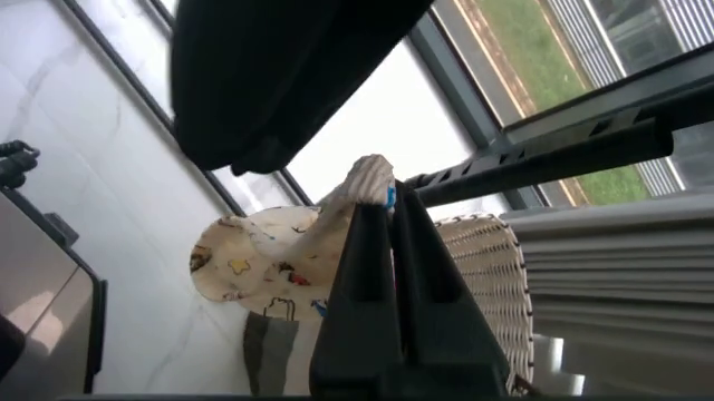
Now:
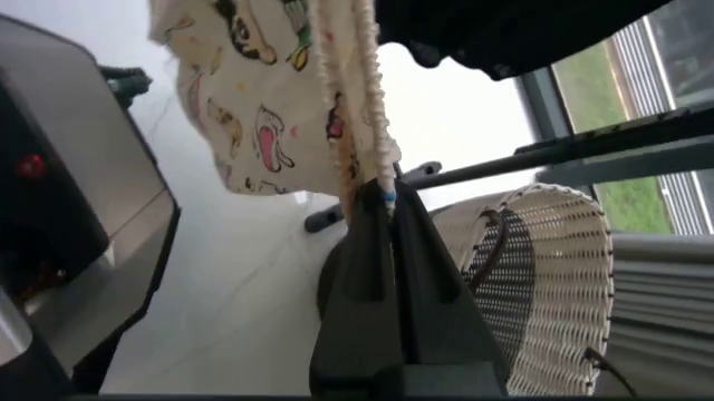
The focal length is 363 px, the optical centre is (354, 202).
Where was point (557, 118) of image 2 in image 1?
[473, 106]
